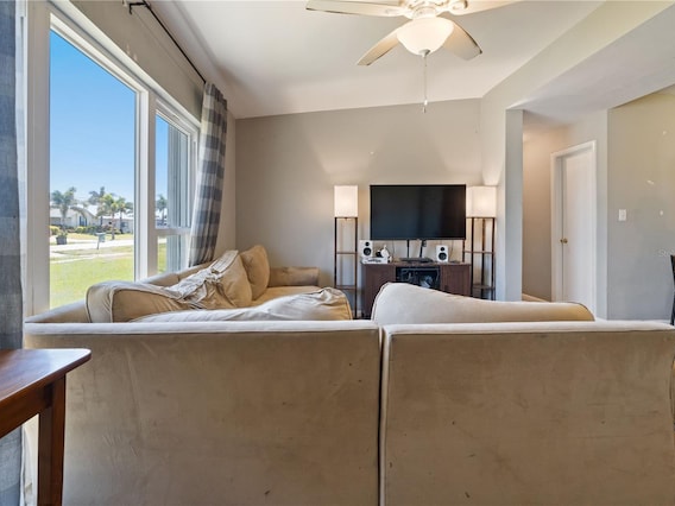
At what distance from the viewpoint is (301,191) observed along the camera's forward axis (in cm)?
414

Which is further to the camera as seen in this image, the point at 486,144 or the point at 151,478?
the point at 486,144

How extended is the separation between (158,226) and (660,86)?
4356 millimetres

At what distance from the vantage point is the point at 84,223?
1.66 meters

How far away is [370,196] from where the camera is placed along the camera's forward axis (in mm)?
3992

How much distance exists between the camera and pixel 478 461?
38.1 inches

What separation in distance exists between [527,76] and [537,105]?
36 cm

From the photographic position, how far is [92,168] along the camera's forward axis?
1.72m

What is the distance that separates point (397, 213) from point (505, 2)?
7.64 ft

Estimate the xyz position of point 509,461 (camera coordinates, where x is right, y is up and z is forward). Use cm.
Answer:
(49, -59, 97)

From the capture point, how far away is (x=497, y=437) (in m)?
0.96

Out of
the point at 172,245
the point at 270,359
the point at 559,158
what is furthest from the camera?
the point at 559,158

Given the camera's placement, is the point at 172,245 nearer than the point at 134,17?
No

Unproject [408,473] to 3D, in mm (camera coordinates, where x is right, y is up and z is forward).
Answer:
(199, -625, 955)

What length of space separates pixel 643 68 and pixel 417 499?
3.50 metres

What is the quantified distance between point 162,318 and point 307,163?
338cm

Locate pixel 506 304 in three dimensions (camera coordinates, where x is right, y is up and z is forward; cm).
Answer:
(56, -17, 114)

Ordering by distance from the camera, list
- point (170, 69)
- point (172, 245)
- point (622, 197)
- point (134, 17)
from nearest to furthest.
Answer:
point (134, 17)
point (170, 69)
point (172, 245)
point (622, 197)

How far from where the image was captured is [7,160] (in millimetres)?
875

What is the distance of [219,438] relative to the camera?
0.93 meters

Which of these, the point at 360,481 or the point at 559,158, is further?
the point at 559,158

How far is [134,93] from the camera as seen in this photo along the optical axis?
2143mm

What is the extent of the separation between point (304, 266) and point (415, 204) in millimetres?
1505
